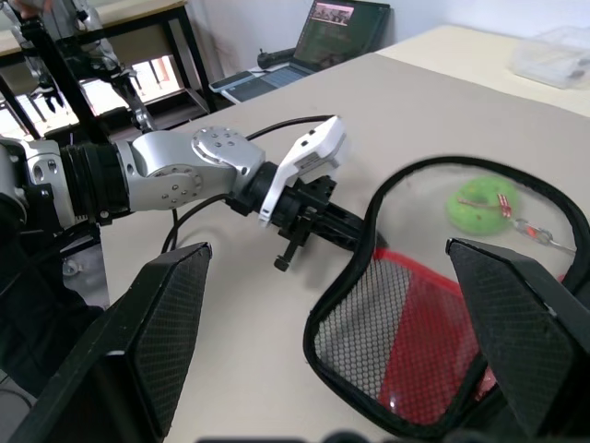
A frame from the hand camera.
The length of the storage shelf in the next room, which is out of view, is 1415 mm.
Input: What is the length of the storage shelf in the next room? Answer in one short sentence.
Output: The storage shelf is 1415 mm long.
Input: Which is the closer of the two, the spot at pixel (141, 402) or the spot at pixel (124, 176)?
Output: the spot at pixel (141, 402)
Input: Is the spot at pixel (173, 240) nearer to the camera than the spot at pixel (156, 167), or the other way round?
Output: the spot at pixel (156, 167)
Input: Of the two, the spot located at (479, 202) and the spot at pixel (293, 155), which is closest to the camera?
Output: the spot at pixel (293, 155)
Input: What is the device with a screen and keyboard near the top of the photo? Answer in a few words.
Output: An open laptop
Input: How far is the spot at pixel (117, 334) from me, looking through this camera?
Output: 6.2 cm
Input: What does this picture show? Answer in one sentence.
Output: A robot arm reaches over a table toward a black-edged mesh item with red parts, with a green ring-shaped object nearby and a laptop in the background.
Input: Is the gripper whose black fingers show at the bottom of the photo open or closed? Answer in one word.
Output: Open
